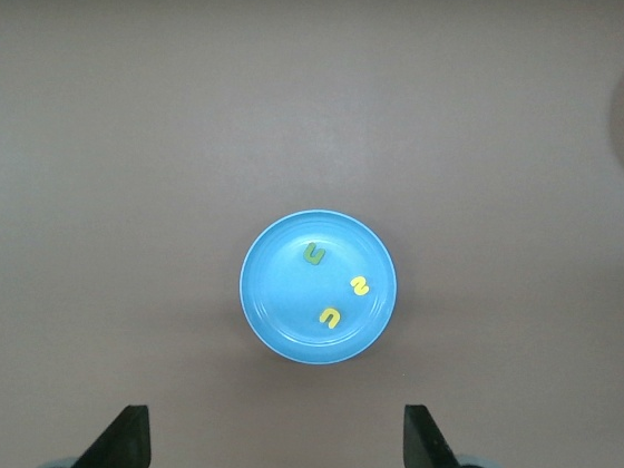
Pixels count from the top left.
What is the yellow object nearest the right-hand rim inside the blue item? It is a small yellow piece shaped like a 2 or a letter S or Z.
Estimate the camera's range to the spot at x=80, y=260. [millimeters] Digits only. 568
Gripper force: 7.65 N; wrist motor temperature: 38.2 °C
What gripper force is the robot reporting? The robot reports a gripper force of 7.65 N.
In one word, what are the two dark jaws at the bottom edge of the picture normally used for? Gripping
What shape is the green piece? The green piece is shaped like the letter U.
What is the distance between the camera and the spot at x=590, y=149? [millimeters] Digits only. 552
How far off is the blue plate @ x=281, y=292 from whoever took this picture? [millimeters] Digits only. 560
